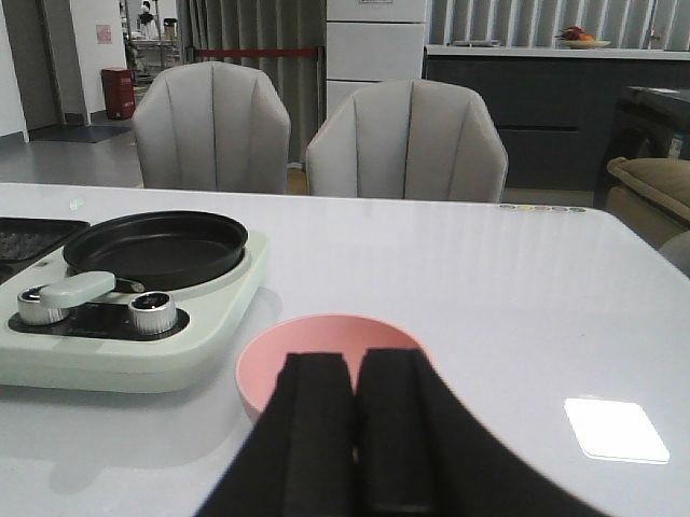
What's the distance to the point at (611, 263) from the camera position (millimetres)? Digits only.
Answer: 672
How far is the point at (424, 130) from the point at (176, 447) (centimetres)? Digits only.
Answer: 108.0
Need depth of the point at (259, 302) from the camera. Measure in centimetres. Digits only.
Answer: 55.6
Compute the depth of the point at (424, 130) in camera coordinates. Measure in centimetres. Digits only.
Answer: 130.7
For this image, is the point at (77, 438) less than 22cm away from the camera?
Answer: No.
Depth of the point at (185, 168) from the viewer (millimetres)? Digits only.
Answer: 1744
